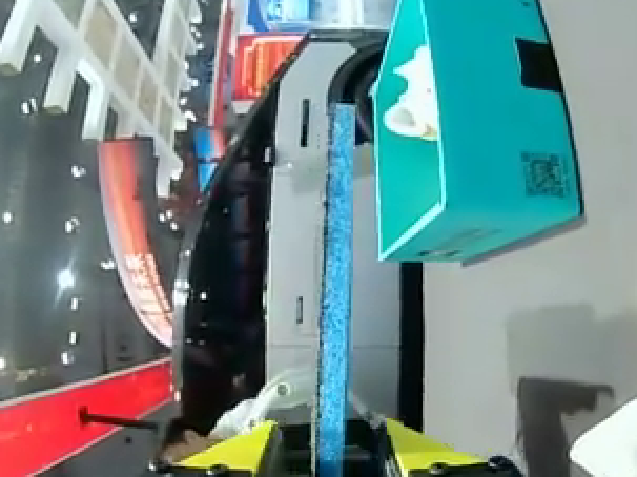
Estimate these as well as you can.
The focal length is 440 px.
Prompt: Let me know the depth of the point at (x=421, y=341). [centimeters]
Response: About 265 centimeters.

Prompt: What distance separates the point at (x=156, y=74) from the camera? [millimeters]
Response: About 6970 millimeters.

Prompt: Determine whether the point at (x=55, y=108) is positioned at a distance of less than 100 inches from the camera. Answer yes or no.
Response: No.

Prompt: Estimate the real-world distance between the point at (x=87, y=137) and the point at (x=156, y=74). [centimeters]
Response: About 175 centimeters.

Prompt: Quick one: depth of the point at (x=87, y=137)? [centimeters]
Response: About 601 centimeters.

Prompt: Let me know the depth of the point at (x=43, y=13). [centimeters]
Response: About 474 centimeters.

